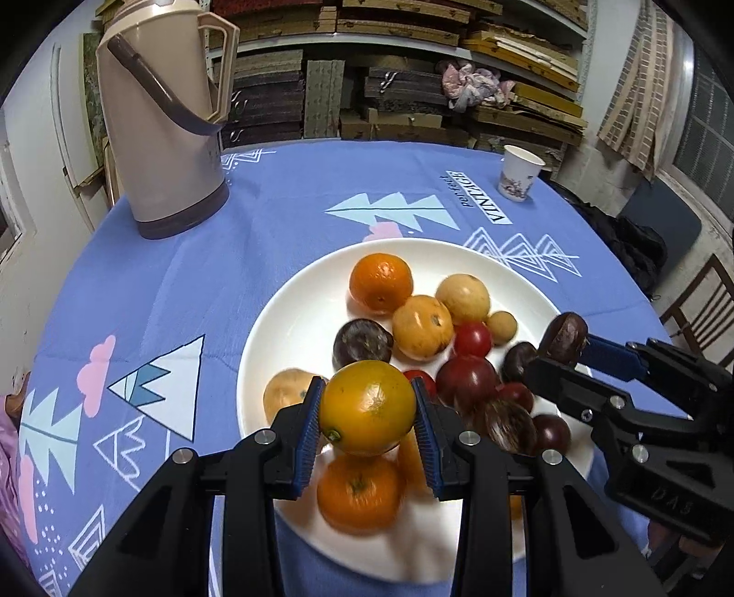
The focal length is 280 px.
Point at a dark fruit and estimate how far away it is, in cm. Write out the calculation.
Location: (360, 339)
Edges: (333, 346), (393, 337)
Span in the image = √((393 − 333)² + (346 − 337)²) = 61 px
True span ≈ 4.0 cm
Depth = focal length × true span / span in the image = 280 × 4.0 / 61 = 18.4 cm
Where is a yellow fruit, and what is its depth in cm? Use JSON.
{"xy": [368, 401], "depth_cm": 9.2}
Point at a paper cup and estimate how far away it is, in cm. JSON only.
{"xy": [521, 168], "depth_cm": 36.0}
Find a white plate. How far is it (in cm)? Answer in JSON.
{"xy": [294, 332], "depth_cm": 19.8}
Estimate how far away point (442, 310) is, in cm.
19.0
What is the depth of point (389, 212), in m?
0.34
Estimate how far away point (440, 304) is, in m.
0.19
